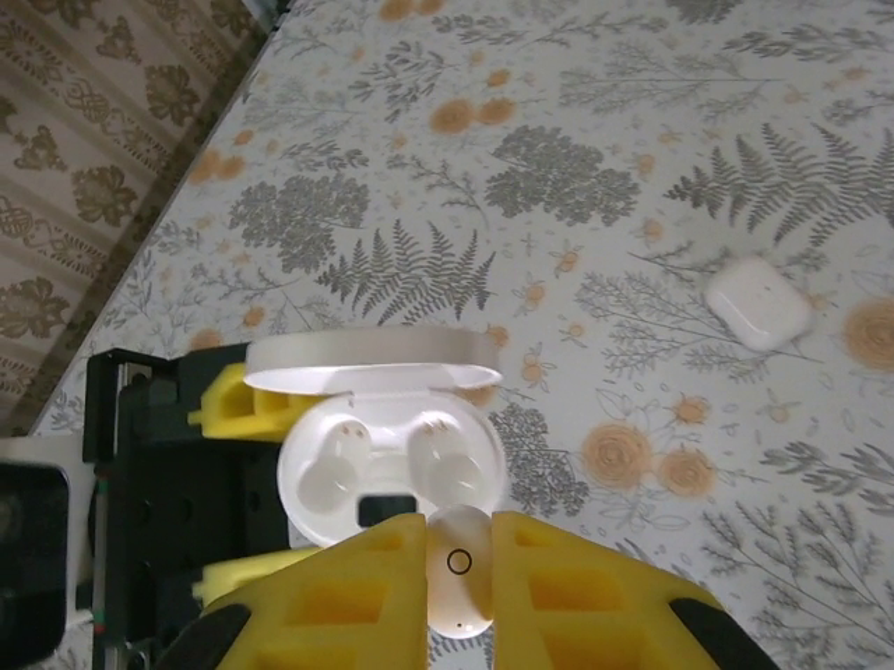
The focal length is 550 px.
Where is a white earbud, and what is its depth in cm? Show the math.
Pixel: (460, 578)
Edges: (458, 505), (460, 638)
Size in the image = sqrt((460 - 458)^2 + (638 - 505)^2) = 133 px
Actual size: about 2.1 cm
Distance from the camera = focal length * actual size / size in the image = 550 * 2.1 / 133 = 8.7 cm
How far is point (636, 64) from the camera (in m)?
0.450
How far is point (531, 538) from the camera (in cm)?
8.1
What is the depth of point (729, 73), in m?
0.418
